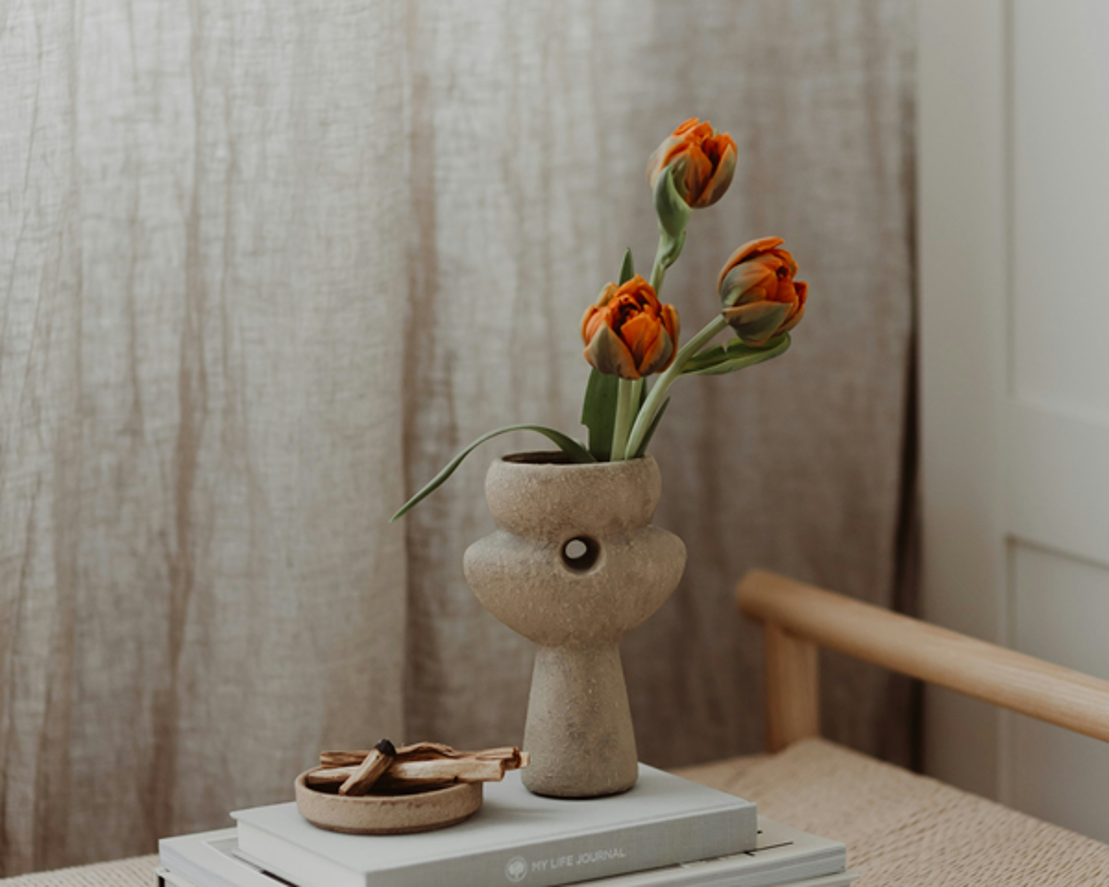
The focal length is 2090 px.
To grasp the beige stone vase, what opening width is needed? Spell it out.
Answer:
Eleven centimetres
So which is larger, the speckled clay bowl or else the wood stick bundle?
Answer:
The wood stick bundle
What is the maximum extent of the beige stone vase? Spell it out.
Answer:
Twenty centimetres
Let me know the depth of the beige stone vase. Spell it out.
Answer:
One hundred twenty-one centimetres
